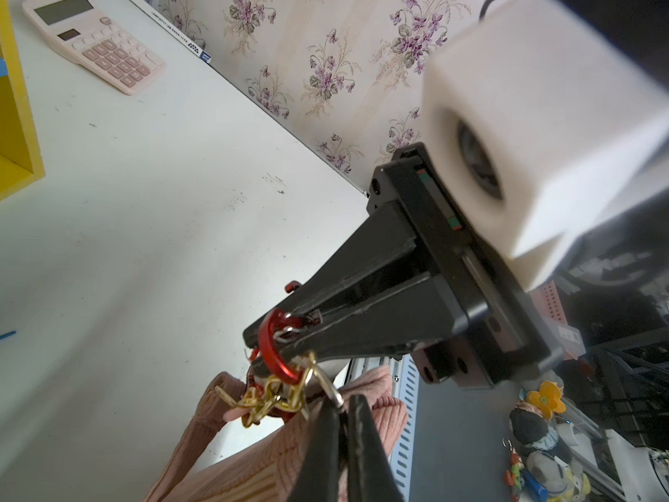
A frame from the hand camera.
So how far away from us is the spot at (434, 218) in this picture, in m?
0.114 m
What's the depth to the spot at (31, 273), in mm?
299 mm
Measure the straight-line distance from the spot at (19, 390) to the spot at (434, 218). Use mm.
370 mm
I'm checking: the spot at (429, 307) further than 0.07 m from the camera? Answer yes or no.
yes
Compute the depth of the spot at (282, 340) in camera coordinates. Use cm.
10.7 cm
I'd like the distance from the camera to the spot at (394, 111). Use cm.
64.5 cm
